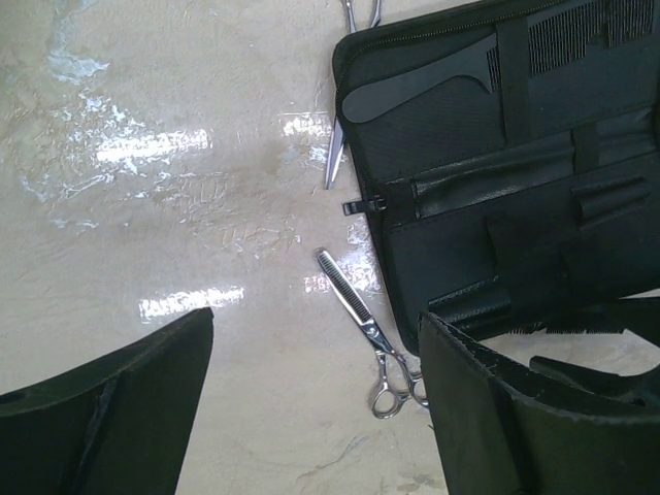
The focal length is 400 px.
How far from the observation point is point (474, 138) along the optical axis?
0.261 m

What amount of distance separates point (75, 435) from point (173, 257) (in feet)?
0.694

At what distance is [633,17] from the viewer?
252mm

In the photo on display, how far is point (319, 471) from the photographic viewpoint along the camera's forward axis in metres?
0.322

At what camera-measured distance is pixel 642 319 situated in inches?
10.46

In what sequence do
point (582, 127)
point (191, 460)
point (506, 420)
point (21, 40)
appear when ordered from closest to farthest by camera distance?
point (506, 420), point (21, 40), point (582, 127), point (191, 460)

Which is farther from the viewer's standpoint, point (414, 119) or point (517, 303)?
point (517, 303)

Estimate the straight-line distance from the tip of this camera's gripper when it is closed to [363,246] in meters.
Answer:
0.138

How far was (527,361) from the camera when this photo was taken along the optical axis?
319mm

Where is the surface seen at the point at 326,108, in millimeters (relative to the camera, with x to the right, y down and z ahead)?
(-7, -91, 257)

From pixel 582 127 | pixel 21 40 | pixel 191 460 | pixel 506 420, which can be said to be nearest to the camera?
pixel 506 420

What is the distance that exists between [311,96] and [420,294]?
14.8cm

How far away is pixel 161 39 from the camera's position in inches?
9.32

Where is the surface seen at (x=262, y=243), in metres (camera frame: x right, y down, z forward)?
(-0.050, -0.005, 0.273)

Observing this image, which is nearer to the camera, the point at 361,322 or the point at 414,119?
the point at 414,119

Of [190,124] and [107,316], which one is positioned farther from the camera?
[107,316]

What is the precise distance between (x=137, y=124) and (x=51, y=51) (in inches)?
2.35

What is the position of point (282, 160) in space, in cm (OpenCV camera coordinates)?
(-3.5, -5.9, 26.1)

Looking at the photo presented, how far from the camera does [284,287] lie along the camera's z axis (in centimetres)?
28.2

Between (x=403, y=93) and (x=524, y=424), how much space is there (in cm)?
21.5

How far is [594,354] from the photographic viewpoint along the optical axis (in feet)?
1.067

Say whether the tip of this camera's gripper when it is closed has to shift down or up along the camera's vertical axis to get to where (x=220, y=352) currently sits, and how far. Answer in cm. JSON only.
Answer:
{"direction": "down", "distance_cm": 4.8}

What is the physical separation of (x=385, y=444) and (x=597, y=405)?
0.289 meters

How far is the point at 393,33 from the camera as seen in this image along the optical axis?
0.775 feet

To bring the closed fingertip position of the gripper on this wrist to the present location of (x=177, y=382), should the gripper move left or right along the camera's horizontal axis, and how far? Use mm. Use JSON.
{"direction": "left", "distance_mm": 37}

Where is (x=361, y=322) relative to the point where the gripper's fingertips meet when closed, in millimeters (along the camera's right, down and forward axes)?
(26, 27, 143)

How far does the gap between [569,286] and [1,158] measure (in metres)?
0.377
